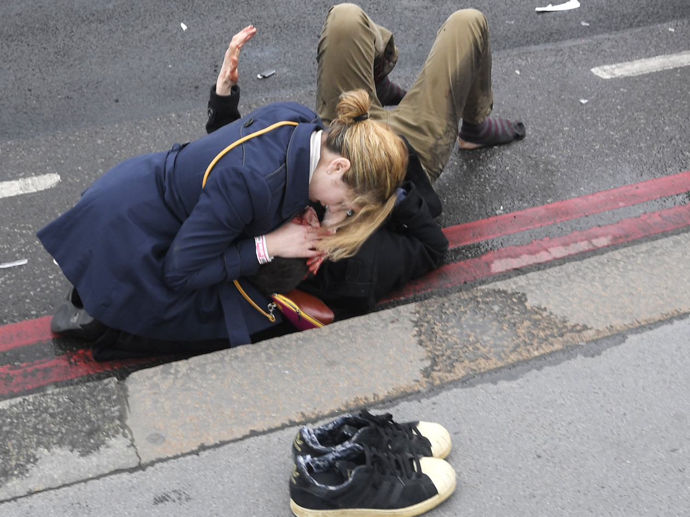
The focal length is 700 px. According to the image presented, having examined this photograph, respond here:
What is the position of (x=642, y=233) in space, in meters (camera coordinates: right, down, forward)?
(1.45, -0.12, 3.41)

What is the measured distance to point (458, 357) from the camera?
2.68 m

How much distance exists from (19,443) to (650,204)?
3067mm

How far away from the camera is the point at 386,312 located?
282 cm

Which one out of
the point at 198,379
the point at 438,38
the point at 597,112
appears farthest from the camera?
the point at 597,112

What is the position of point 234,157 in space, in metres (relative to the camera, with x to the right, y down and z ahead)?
(-0.38, -0.35, 2.42)

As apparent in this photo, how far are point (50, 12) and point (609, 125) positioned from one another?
4.04m

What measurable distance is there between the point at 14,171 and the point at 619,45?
3.98m

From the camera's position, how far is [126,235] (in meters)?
2.50

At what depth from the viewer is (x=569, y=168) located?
12.7 ft

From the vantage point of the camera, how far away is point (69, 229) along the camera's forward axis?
2560mm

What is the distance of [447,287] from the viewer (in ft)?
10.5

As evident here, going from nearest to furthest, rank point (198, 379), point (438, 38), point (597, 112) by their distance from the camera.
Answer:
point (198, 379) → point (438, 38) → point (597, 112)

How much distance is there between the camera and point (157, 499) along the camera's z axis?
220 centimetres

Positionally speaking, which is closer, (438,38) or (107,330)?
(107,330)

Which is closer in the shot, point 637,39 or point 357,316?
point 357,316

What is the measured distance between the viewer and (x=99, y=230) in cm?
251

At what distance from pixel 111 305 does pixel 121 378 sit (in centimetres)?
39

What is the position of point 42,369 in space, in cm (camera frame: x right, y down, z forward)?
(-121, 44, 279)

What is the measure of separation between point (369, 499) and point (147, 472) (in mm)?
733

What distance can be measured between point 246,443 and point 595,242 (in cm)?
198

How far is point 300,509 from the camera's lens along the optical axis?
2.15 m

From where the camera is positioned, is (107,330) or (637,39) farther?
(637,39)
